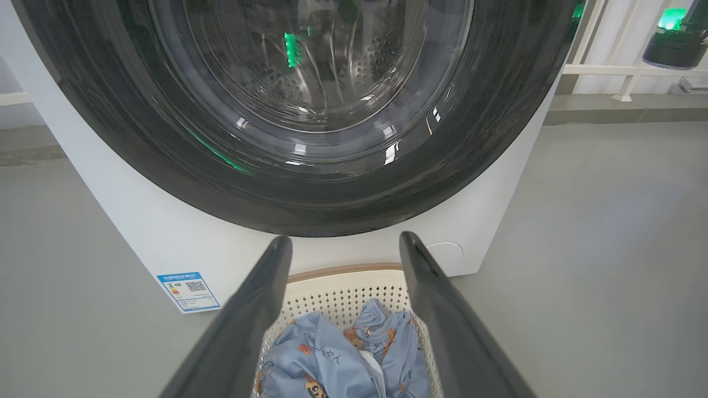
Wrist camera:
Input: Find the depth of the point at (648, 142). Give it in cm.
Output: Roughly 106.4 centimeters.
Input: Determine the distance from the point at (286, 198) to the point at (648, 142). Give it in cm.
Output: Roughly 150.7 centimeters.
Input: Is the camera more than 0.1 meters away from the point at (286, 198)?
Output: Yep.
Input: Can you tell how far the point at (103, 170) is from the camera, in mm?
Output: Roughly 299 millimeters.
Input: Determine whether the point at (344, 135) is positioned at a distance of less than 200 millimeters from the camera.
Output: Nope.
